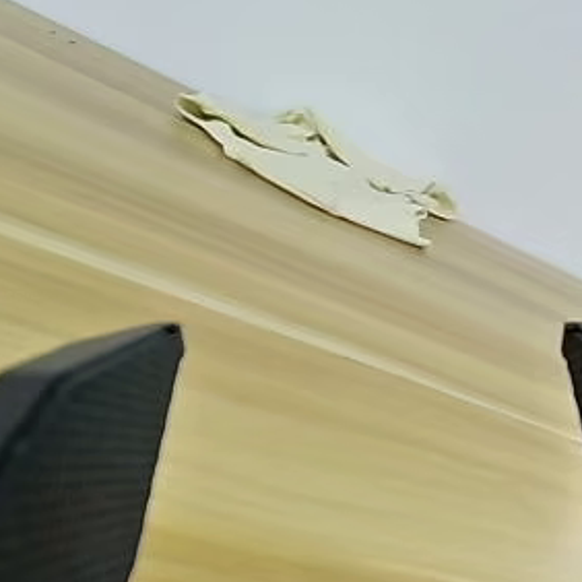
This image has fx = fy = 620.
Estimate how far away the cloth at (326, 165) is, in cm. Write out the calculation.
Real size ≈ 23.7 cm
Opposite edges: (195, 93), (422, 219)
Size in the image = √((422 − 195)² + (219 − 93)²) = 260 px
Distance = focal length × real size / size in the image = 620 × 23.7 / 260 = 56.5 cm
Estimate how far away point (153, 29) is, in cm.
54.6
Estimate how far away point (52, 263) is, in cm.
23.1
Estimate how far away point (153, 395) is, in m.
0.089
